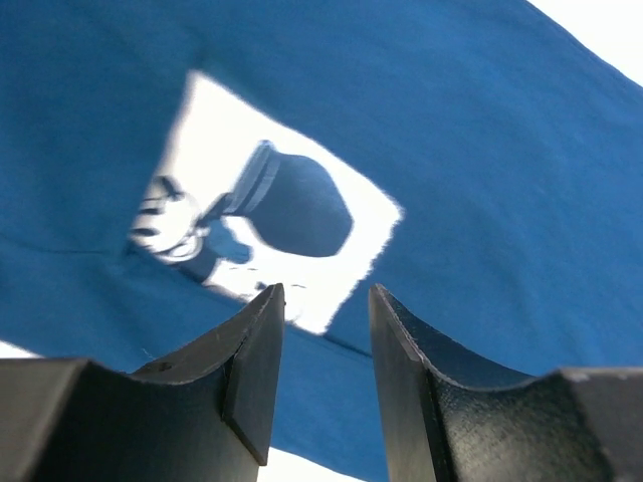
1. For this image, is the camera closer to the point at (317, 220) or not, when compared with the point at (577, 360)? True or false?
true
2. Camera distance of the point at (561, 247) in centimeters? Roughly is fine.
25
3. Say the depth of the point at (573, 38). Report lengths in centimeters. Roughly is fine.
22
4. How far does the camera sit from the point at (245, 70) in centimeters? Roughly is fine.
21
